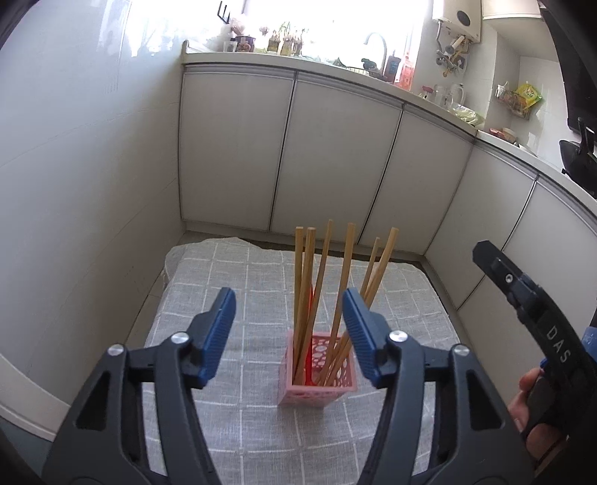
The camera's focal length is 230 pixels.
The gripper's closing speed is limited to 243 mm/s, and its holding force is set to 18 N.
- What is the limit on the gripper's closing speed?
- 243 mm/s
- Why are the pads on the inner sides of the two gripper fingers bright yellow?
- The pads on the gripper fingers are blue, not yellow.
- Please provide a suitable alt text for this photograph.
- A gripper with blue-padded fingers faces a pink holder of wooden sticks on a cloth in a kitchen.
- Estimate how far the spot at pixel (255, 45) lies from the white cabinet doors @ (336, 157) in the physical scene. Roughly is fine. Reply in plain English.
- As the crow flies, the white cabinet doors @ (336, 157) to the spot at pixel (255, 45) is 86 cm.
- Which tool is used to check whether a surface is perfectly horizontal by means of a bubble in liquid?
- A spirit level
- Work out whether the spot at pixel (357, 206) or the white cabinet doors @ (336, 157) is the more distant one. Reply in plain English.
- Between the spot at pixel (357, 206) and the white cabinet doors @ (336, 157), the greater distance from the camera belongs to the spot at pixel (357, 206).
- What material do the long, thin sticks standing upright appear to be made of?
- They appear to be made of wood or bamboo.
